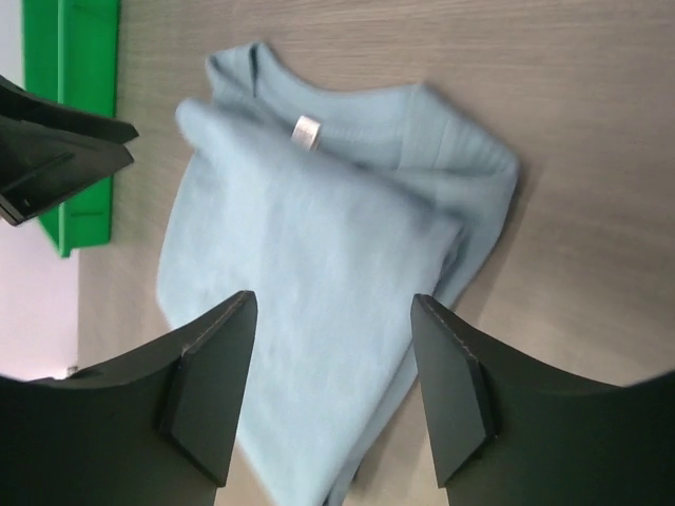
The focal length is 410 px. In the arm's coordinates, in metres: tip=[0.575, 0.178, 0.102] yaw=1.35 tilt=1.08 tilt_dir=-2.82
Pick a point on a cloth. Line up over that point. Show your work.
Cloth: at (306, 253)
Going straight down, the gripper lands at: (411, 291)
Error right in the picture ~ -0.069 m
Error up in the picture ~ 0.015 m
Picture right, in the arm's axes = (cos(yaw), sin(yaw)) = (cos(1.35), sin(1.35)) = (0.219, 0.976)
Picture up, in the arm's axes = (-sin(yaw), cos(yaw)) = (-0.976, 0.219)
Move = error right * picture right + error up * picture up = -0.069 * (0.219, 0.976) + 0.015 * (-0.976, 0.219) = (-0.030, -0.064) m
Target = tip + move = (0.575, 0.178) + (-0.030, -0.064) = (0.545, 0.114) m
Length of the move = sqrt((-0.030)**2 + (-0.064)**2) = 0.071 m
Lined up to begin with (within 0.02 m)? 0.071 >= 0.02, so no
